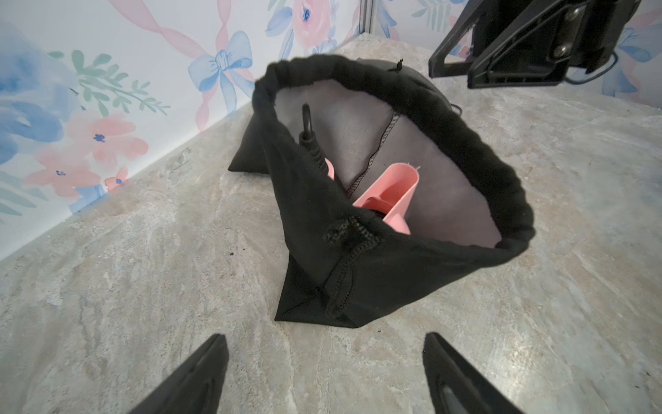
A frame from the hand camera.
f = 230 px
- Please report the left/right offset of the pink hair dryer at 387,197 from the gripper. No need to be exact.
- Right: 4 cm.
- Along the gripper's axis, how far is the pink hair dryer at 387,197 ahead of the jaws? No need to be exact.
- Approximately 9 cm.
